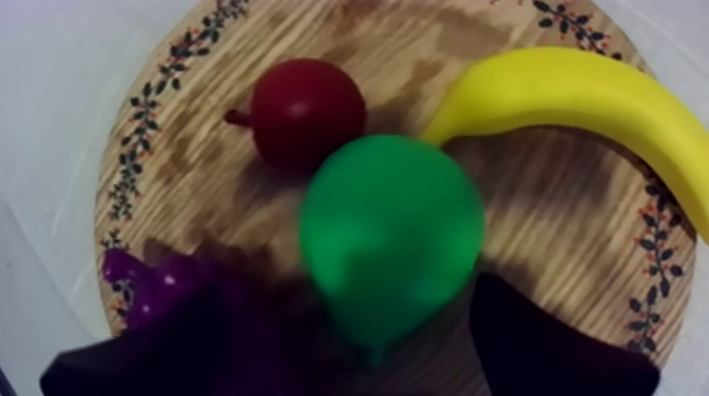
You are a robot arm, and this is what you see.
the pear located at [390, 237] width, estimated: 6.3 centimetres
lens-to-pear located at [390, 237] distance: 12.1 centimetres
